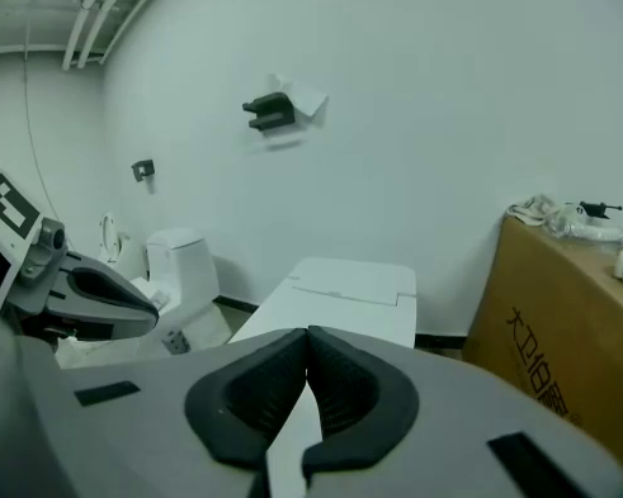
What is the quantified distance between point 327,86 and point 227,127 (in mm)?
478

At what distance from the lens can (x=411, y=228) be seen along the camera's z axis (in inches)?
25.01

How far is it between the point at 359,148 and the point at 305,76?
0.338 meters

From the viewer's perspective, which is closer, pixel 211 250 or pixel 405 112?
pixel 405 112

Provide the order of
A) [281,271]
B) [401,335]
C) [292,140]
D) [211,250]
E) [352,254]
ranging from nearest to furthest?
[401,335]
[292,140]
[352,254]
[281,271]
[211,250]

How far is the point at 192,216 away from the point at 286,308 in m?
0.899

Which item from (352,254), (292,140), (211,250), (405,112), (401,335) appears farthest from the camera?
(211,250)

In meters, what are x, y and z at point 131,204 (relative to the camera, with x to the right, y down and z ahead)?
(-1.683, -0.381, 1.367)

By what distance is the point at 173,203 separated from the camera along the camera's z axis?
1.075 meters

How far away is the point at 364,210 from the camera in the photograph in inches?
26.43

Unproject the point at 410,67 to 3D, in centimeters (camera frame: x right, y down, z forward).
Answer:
(31.5, -56.0, 41.3)

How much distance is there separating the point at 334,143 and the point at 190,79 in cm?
86.7

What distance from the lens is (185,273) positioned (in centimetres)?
73.1

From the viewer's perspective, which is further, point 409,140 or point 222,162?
point 222,162

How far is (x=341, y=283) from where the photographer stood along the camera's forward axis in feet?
1.846

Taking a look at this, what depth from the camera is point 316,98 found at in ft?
1.807

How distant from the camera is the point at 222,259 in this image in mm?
1080

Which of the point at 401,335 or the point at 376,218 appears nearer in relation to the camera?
the point at 401,335

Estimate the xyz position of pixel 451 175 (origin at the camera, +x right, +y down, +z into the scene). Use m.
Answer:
(0.453, -0.230, 0.515)

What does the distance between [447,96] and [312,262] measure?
0.725 meters

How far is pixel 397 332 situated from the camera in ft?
1.330

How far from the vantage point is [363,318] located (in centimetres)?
46.7

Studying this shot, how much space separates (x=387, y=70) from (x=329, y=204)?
51.1 cm
